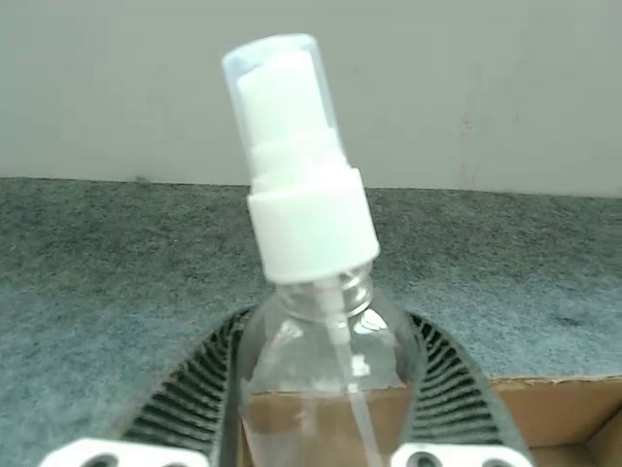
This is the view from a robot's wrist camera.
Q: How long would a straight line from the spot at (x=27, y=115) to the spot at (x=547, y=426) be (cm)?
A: Roughly 32.0cm
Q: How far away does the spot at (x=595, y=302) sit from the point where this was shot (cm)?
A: Roughly 25.7cm
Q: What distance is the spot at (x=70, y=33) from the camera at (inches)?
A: Roughly 9.7in
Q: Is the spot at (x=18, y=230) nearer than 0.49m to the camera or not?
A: Yes
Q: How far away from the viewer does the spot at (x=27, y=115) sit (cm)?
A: Roughly 27.1cm
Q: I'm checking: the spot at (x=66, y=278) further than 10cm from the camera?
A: Yes
